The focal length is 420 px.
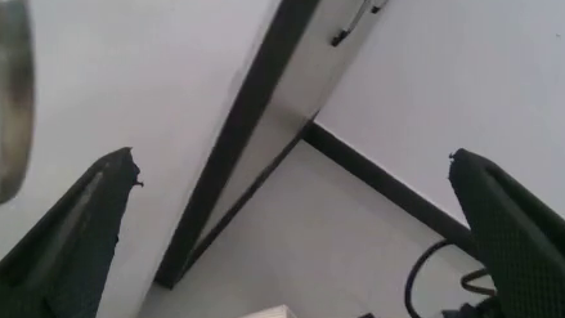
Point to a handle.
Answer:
(17, 83)

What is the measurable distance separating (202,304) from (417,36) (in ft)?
2.601

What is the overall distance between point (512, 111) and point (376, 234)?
0.463 metres

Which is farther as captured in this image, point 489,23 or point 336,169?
point 336,169

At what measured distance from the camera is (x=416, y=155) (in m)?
1.182

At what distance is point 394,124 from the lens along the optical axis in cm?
113.9

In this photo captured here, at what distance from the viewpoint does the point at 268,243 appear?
1.029 meters

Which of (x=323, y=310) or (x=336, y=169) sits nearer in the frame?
(x=323, y=310)

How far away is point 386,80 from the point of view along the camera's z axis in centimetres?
108.2

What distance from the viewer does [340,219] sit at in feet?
3.844

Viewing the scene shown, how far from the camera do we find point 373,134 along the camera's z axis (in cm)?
117.3

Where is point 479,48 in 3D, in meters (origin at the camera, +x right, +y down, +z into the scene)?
(0.462, -0.260, 1.015)

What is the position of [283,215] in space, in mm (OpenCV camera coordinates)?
(1, 151, 1102)

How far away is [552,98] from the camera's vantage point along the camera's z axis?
101.3 centimetres

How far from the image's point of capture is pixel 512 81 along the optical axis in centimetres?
102.9

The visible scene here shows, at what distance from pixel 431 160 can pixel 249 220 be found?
0.537m

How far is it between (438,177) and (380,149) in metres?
0.177
